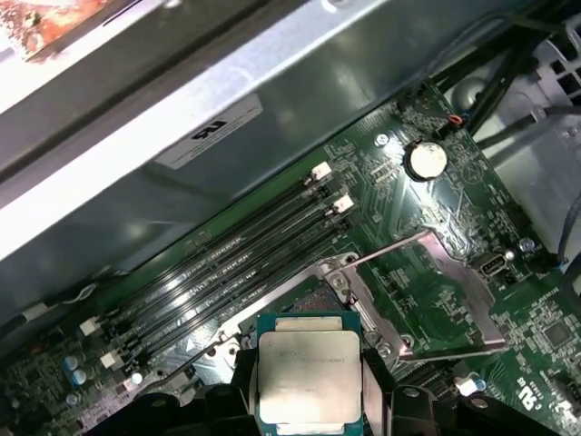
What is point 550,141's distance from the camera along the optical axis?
21.6 cm

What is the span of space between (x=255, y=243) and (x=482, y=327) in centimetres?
11.7

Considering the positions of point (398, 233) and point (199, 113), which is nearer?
point (199, 113)

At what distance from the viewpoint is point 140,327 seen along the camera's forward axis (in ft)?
0.663

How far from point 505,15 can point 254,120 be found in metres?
0.152

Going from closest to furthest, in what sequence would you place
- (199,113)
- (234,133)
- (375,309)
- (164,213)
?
(199,113) < (234,133) < (164,213) < (375,309)

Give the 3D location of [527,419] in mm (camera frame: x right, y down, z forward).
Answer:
(63, 52, 94)

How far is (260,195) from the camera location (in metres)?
0.203

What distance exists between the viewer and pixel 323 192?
19.0cm

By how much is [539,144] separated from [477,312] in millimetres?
129

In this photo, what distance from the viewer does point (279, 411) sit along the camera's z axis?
149mm

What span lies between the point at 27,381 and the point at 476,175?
0.283 meters

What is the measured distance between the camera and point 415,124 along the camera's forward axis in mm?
204

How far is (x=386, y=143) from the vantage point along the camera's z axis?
201 millimetres

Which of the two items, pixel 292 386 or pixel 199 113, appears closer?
pixel 199 113

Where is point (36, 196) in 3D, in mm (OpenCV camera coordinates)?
(-39, -4, 55)

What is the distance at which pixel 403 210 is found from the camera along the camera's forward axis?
0.666 ft
